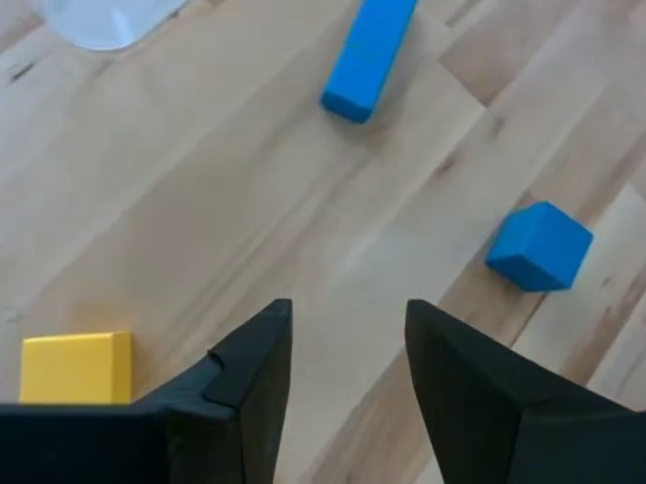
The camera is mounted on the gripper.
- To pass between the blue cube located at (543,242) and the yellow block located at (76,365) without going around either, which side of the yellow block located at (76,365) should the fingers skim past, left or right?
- Right.
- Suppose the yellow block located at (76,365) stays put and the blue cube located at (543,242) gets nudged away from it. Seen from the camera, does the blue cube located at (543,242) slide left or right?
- Right.
